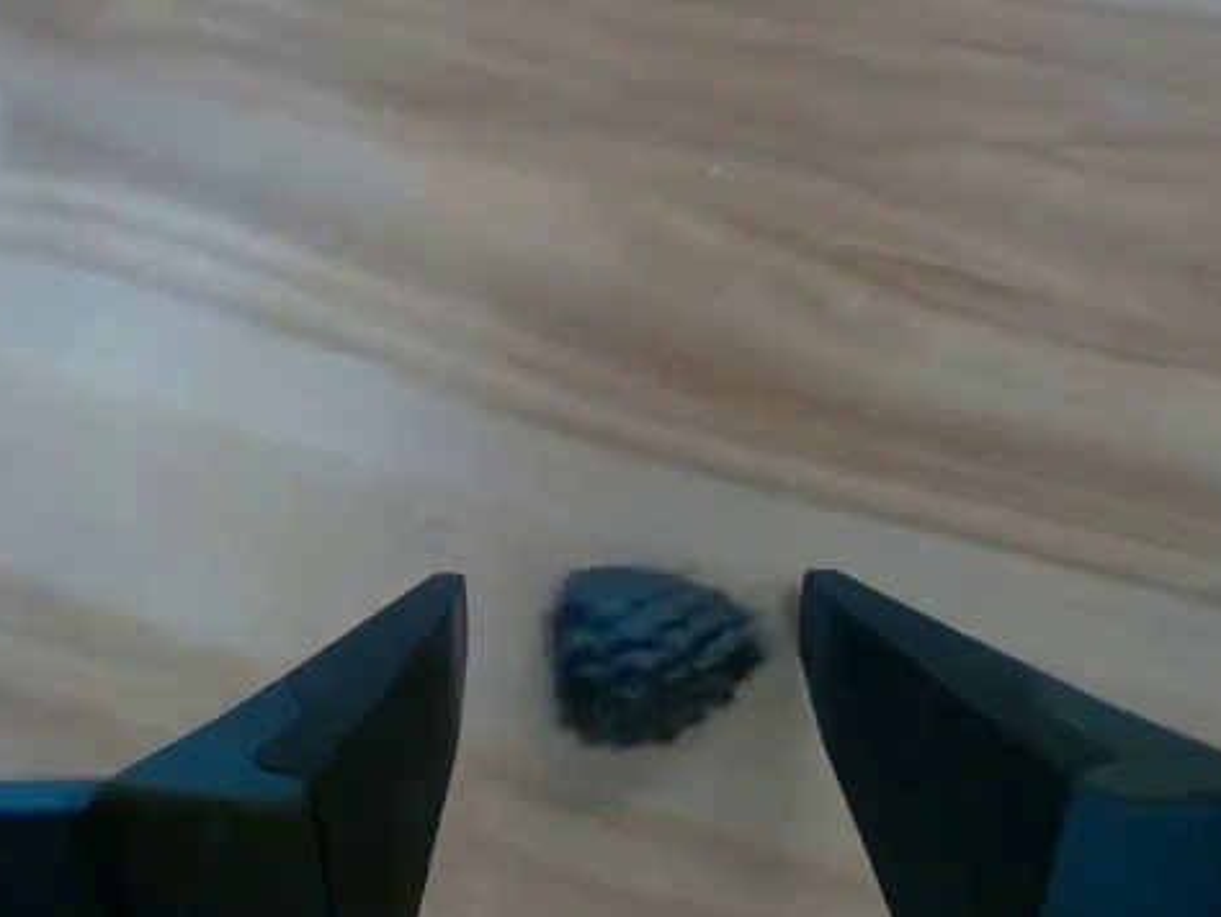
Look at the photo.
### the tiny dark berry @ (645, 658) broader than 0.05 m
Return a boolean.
False

